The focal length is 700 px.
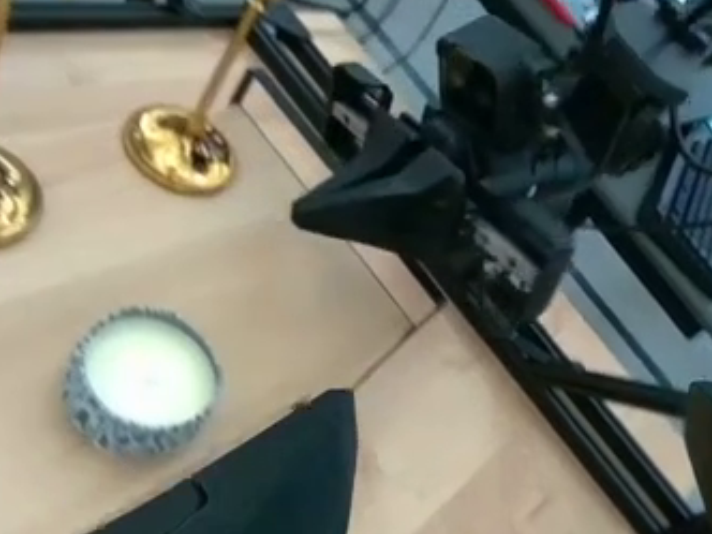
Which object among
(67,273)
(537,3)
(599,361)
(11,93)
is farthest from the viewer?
(537,3)

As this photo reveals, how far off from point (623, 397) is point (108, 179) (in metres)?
0.494

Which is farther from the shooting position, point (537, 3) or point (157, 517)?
point (537, 3)

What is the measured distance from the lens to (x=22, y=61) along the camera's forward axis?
0.625 metres

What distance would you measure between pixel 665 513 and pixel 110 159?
62.2 centimetres

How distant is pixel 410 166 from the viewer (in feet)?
1.140

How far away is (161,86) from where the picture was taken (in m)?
0.696

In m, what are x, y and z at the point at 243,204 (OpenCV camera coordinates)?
(-0.067, -0.038, 0.442)

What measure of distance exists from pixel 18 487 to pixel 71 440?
2.7 cm

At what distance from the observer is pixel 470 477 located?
60.3 cm

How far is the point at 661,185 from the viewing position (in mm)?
945

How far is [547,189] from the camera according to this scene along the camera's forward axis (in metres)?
0.395

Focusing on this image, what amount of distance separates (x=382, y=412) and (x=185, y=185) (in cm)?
27.7

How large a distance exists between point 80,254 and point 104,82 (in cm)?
34.6

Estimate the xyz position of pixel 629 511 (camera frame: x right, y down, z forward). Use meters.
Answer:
(0.280, 0.251, 0.671)

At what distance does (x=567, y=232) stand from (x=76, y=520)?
0.789 ft

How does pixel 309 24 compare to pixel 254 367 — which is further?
pixel 309 24

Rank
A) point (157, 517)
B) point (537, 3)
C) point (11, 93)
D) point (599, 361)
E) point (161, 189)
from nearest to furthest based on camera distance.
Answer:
point (157, 517) < point (161, 189) < point (11, 93) < point (599, 361) < point (537, 3)

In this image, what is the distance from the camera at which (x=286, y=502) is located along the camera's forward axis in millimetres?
76

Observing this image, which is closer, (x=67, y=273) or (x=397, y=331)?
(x=67, y=273)

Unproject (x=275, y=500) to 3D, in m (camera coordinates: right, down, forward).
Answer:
(-0.008, 0.024, 0.073)

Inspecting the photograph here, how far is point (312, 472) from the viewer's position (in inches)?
3.30

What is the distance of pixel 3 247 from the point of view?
1.133ft
